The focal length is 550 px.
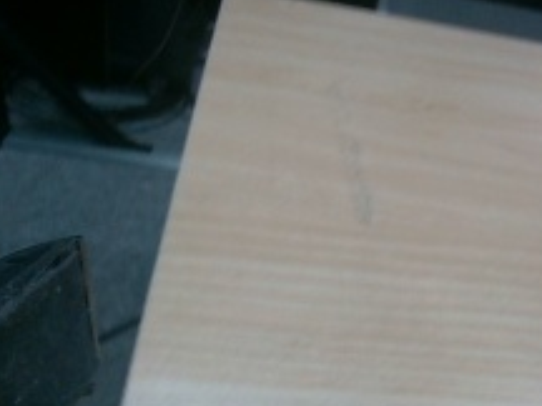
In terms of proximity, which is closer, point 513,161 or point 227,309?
point 227,309

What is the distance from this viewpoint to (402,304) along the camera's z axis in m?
0.193

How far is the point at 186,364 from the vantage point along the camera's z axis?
0.160 m

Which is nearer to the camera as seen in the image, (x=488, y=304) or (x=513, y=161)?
(x=488, y=304)

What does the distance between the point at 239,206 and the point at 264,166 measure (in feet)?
0.116

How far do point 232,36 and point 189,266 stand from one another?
0.779 feet

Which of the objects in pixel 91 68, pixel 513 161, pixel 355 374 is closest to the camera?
pixel 355 374

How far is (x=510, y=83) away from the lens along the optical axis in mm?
409

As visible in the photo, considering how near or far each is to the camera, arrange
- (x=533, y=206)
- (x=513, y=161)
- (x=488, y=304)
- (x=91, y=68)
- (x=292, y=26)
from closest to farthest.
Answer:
(x=488, y=304)
(x=533, y=206)
(x=513, y=161)
(x=292, y=26)
(x=91, y=68)

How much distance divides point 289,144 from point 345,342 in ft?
0.416

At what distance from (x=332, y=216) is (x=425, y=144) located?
10.0cm

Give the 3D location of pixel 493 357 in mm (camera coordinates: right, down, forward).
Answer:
(76, 53, 178)

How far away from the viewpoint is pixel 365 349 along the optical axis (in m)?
0.174

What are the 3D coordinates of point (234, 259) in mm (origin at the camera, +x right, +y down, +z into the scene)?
(-13, 21, 201)

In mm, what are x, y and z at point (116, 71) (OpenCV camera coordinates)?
(-364, -311, 1348)

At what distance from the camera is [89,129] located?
49.03 inches

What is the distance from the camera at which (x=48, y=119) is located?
135.3 centimetres

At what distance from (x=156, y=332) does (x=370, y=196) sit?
0.122 meters

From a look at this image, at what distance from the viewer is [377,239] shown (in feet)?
0.731

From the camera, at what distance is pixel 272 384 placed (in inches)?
6.21

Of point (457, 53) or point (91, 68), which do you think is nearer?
point (457, 53)

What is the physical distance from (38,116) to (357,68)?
3.780 ft

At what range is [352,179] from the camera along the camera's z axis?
25.9 cm
